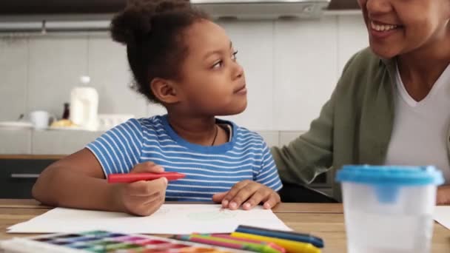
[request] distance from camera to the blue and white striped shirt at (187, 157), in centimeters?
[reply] I'd say 122.8cm.
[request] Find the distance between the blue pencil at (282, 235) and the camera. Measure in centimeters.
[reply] I'd say 75.7cm.
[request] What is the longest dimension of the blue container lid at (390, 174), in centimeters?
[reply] 9.1cm end to end.
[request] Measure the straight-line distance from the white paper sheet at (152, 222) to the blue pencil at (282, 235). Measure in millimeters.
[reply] roughly 202mm
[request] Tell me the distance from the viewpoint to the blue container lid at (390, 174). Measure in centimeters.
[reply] The depth is 66.1cm.
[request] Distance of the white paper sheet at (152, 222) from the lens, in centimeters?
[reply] I'd estimate 90.3cm.
